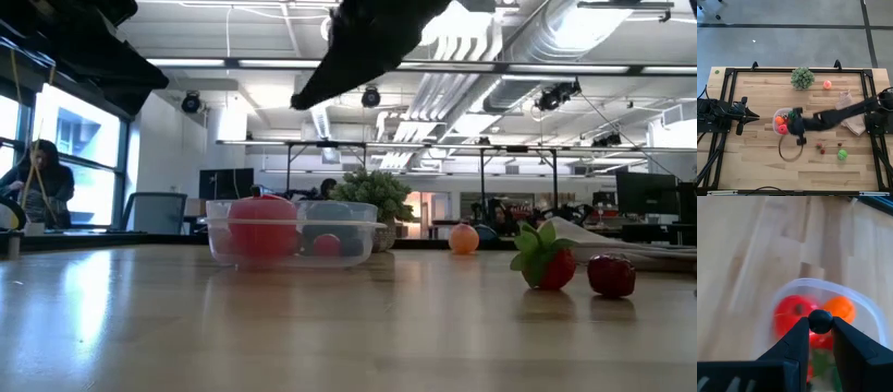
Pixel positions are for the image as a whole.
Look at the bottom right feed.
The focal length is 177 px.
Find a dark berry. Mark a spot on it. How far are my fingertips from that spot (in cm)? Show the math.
Where the fingertips would meet: at (821, 324), depth ~ 10.9 cm
Dark berry: at (819, 320), depth ~ 10.4 cm
Forward = object depth - fingertip depth = 10.4 - 10.9 = -0.5 cm
Right of the fingertips ~ -0.2 cm
Down from the fingertips ~ -0.3 cm
Total distance = sqrt(forward**2 + right**2 + down**2) = sqrt((-0.5)**2 + (-0.2)**2 + (-0.3)**2) = 0.6 cm
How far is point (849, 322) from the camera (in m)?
0.230
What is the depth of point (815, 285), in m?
0.288
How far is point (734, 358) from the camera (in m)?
0.212
